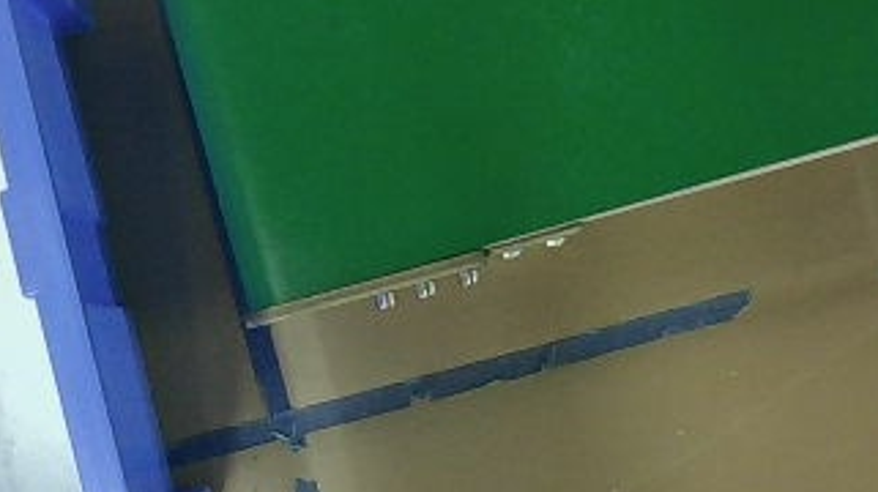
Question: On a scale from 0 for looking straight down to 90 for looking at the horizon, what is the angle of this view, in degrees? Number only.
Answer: 4

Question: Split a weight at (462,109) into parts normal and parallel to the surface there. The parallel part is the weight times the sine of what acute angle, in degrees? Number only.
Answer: 1

